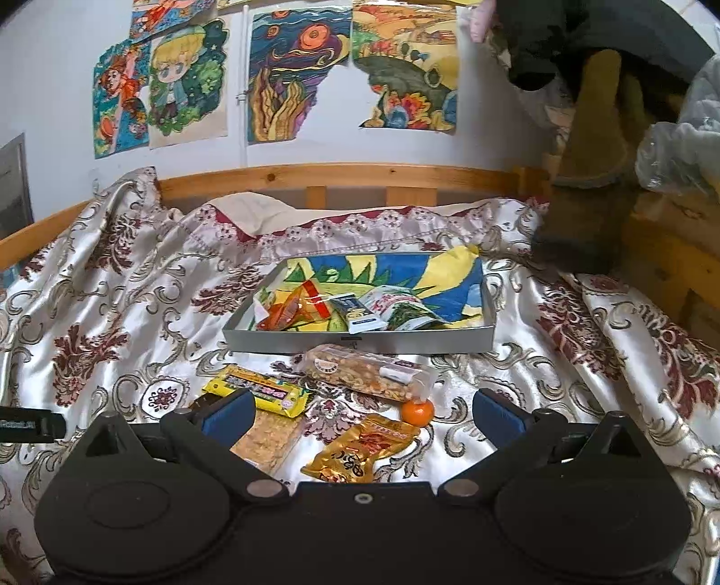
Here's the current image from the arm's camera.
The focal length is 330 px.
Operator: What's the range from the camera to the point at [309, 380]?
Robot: The point at [309, 380] is at a depth of 38 cm.
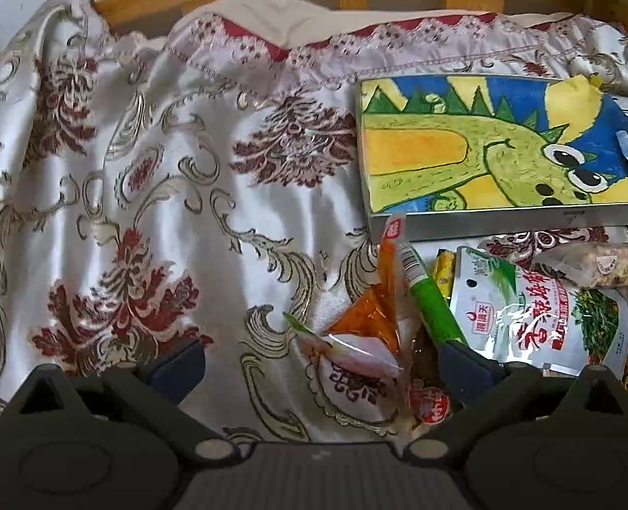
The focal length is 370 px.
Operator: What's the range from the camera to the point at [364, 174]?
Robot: The point at [364, 174] is at a depth of 34 cm.
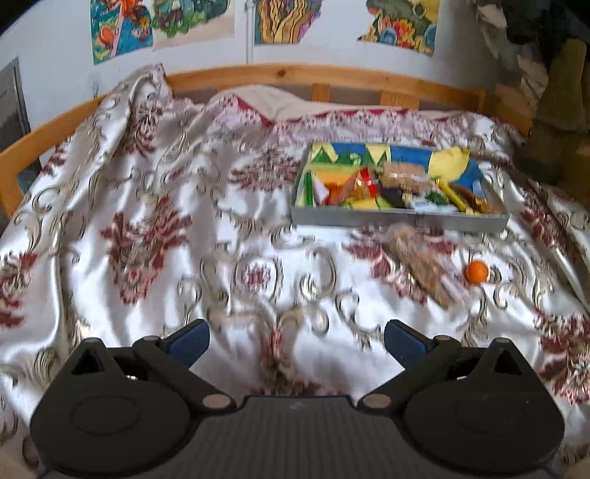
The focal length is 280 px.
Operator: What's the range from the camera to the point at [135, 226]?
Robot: The point at [135, 226] is at a depth of 36 cm.
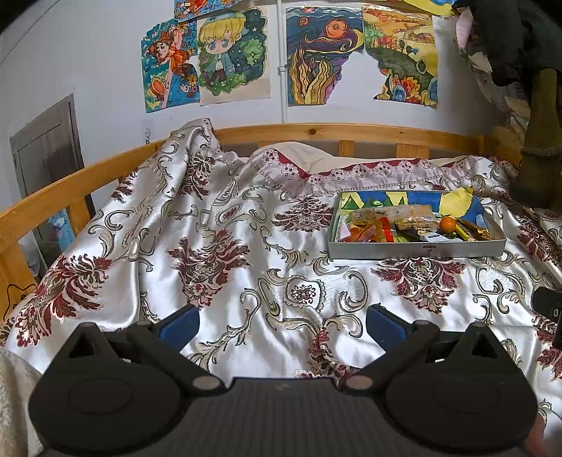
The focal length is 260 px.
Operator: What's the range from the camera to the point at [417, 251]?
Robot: The point at [417, 251] is at a depth of 41 cm.
